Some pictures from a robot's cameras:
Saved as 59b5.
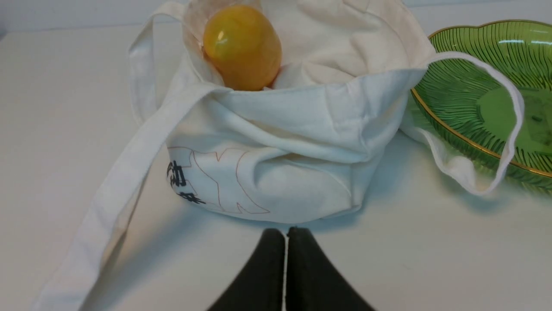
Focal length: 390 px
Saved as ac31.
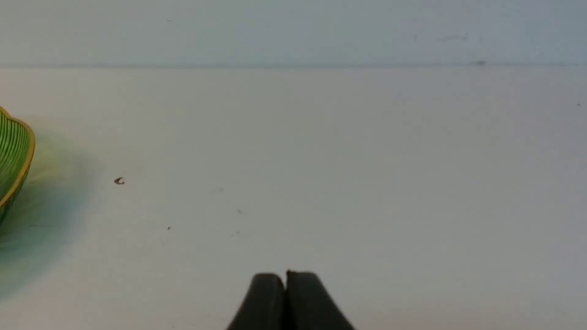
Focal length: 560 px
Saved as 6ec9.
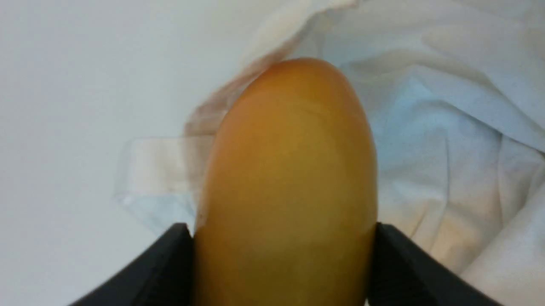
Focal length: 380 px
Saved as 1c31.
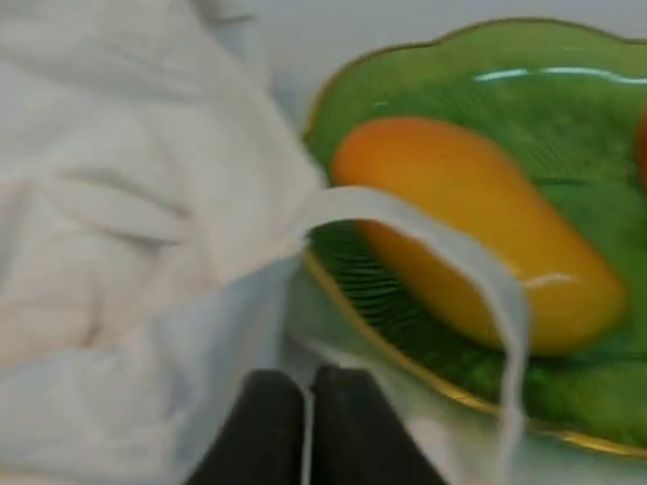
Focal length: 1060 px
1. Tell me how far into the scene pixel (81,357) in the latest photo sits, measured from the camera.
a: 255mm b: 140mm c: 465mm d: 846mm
a
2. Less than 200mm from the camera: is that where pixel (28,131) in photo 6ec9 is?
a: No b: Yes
a
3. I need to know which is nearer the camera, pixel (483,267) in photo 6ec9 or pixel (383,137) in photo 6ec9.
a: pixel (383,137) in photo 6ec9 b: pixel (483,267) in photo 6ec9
b
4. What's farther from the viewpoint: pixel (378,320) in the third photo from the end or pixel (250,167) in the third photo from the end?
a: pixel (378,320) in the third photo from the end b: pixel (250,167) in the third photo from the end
b
